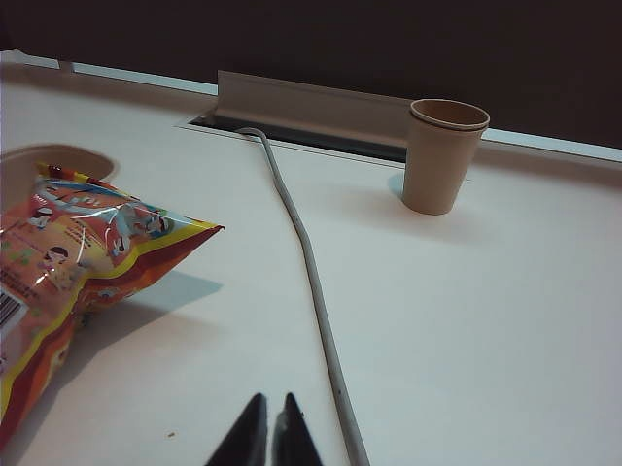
From the camera's point of view, which is nearer: the spot at (566, 38) or the spot at (518, 343)?
Answer:
spot at (518, 343)
Give the 3D distance separating the spot at (518, 343) and the spot at (354, 50). [centimeters] Digits only.
Answer:
46.8
Estimate the distance between the camera and the spot at (136, 149). [centimeters] Digits only.
Answer:
53.7
How far is the spot at (209, 276) from me, looking through this camera (centimeters)? Digits only.
Answer:
34.4
does the spot at (179, 105) sit further than 50 cm away from the lens
True or false?
Answer:
true
Ranking the spot at (85, 213) and the spot at (354, 50) by distance from the camera, which comes out farther?
Answer:
spot at (354, 50)
how far is the spot at (85, 213) from the spot at (136, 149) in real life
[centimeters] Digits only.
Answer:
32.8
